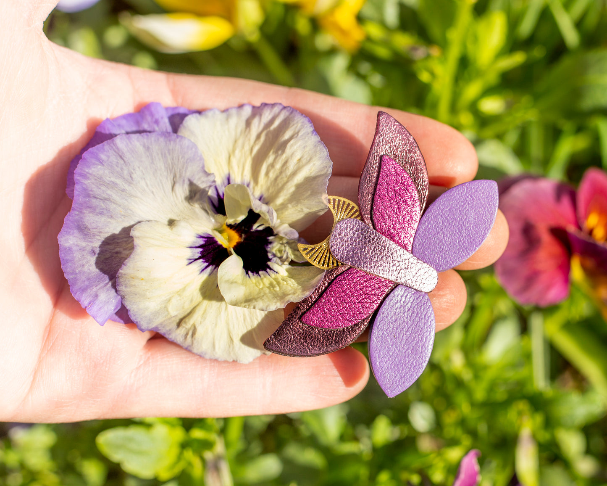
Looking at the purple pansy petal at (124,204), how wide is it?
about 3.5cm
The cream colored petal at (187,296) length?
about 4.2cm
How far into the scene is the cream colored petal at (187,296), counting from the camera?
about 19.6cm
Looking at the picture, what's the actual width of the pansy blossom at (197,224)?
about 6.4cm
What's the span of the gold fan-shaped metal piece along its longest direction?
about 1.8cm
